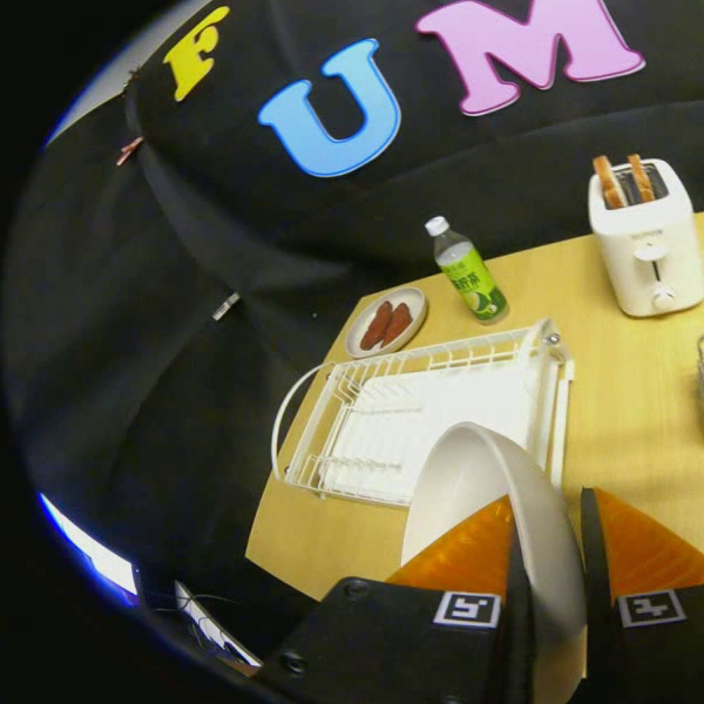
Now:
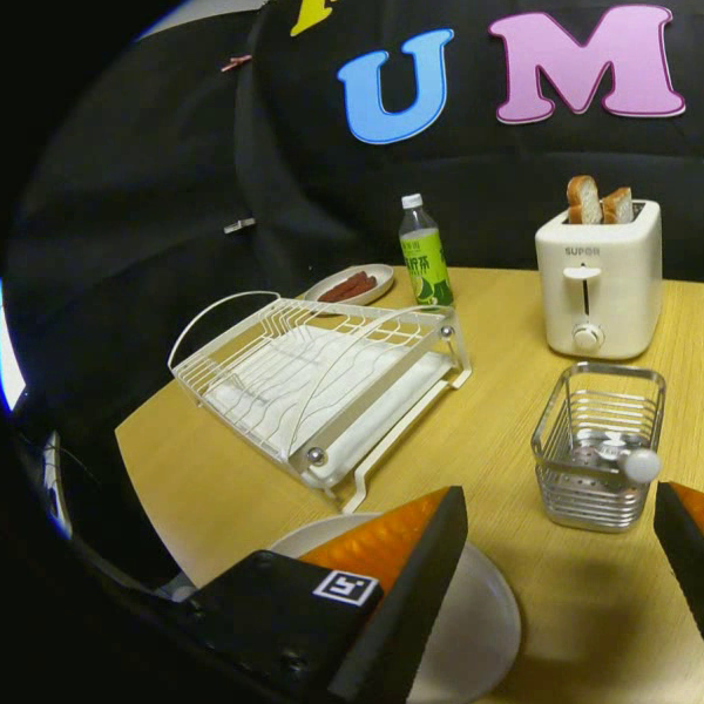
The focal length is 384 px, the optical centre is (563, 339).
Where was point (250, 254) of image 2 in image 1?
[246, 324]
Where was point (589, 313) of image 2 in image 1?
[661, 280]
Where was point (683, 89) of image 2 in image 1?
[636, 45]
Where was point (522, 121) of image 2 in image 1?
[490, 110]
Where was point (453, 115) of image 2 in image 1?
[414, 123]
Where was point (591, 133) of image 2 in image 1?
[562, 104]
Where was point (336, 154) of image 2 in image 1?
[295, 198]
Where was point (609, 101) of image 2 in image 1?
[571, 71]
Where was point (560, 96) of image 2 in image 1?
[520, 77]
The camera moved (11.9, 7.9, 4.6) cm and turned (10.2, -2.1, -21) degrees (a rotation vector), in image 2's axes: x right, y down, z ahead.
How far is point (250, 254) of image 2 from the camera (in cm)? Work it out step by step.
Same point in image 1: (246, 324)
Lens distortion: too large to triangulate
Estimated depth ≈ 84.5 cm
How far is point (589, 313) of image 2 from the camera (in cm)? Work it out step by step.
Same point in image 1: (661, 280)
Lens distortion: too large to triangulate
Estimated depth ≈ 39.9 cm
